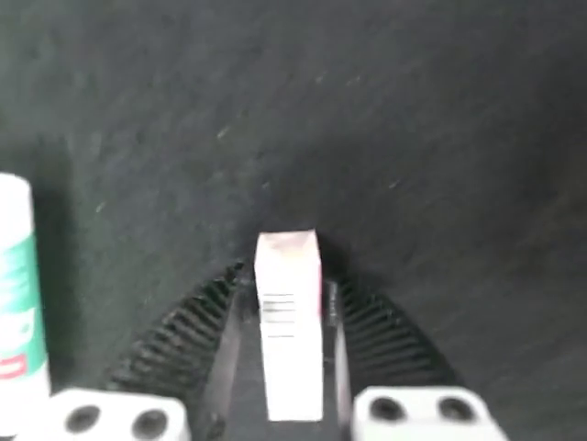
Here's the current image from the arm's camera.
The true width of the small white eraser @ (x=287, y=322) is 0.02 m.
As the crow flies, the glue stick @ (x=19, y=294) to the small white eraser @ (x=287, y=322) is 0.08 m.
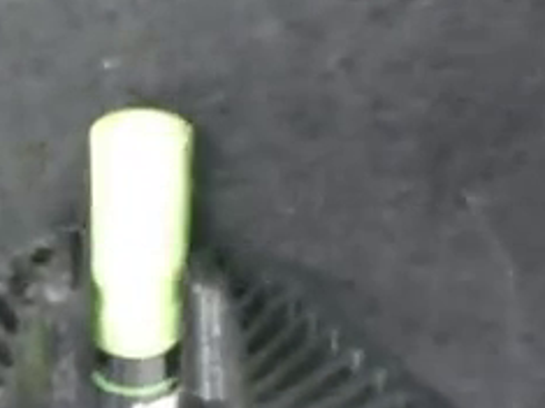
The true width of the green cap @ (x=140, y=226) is 0.01 m.
